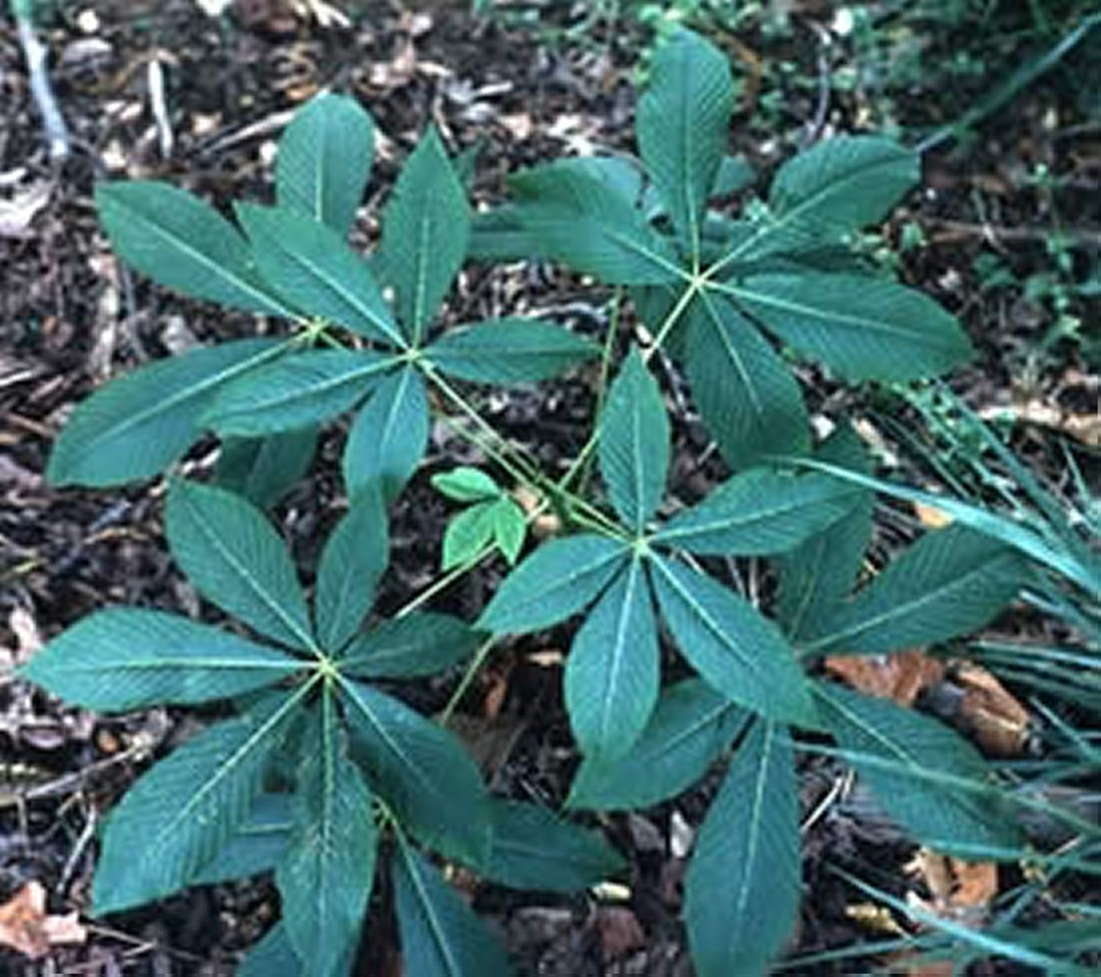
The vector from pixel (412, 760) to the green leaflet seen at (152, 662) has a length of 0.119 m.
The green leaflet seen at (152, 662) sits 1.078 m from the camera.
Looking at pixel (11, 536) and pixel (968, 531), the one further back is pixel (11, 536).
